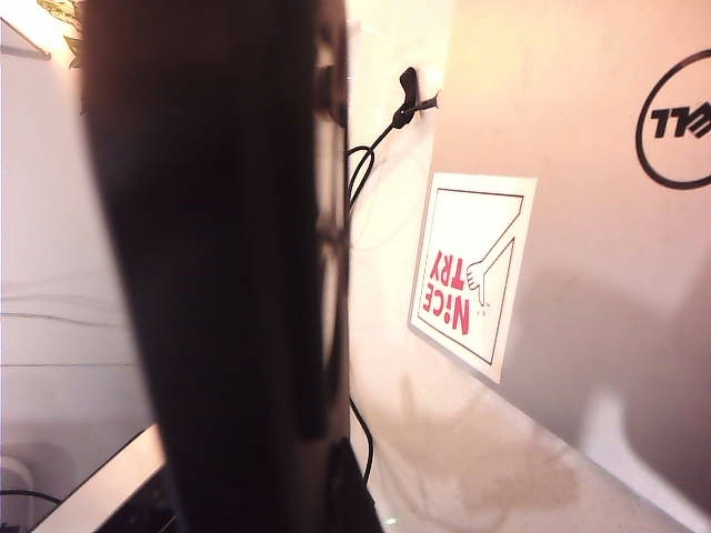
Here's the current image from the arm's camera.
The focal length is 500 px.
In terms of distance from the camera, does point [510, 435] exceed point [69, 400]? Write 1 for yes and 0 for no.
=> 0
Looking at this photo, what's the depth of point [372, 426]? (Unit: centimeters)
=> 40.4 cm
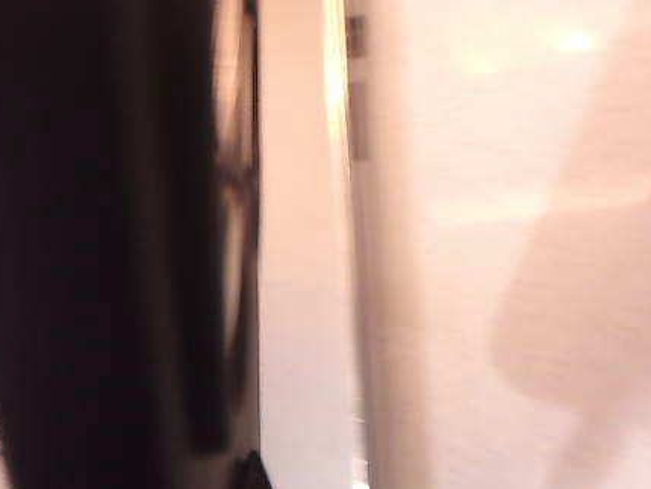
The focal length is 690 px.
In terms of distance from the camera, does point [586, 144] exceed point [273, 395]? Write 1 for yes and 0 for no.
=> 0
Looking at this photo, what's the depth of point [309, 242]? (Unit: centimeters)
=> 21.7 cm
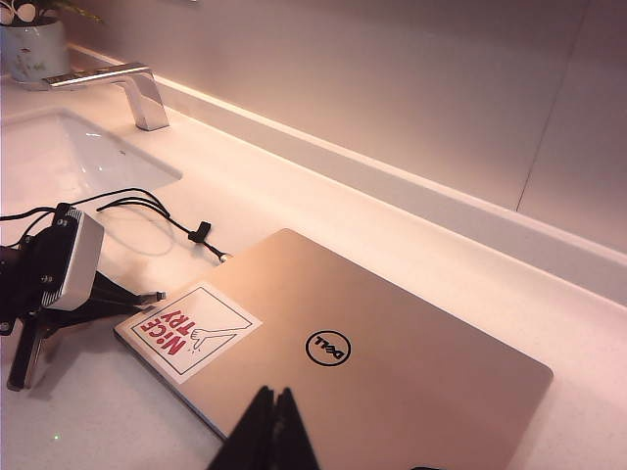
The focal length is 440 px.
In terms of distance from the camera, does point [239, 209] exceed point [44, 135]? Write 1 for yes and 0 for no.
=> 0
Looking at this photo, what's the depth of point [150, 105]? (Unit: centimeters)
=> 80.2 cm
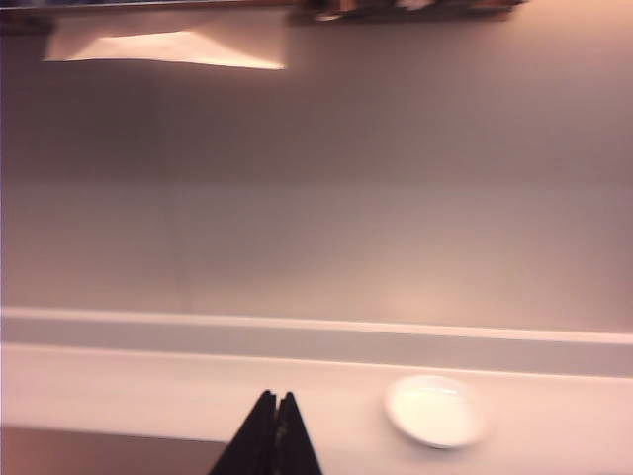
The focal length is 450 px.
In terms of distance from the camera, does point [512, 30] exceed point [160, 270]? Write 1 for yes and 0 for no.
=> 0
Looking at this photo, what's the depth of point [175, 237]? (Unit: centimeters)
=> 56.2 cm
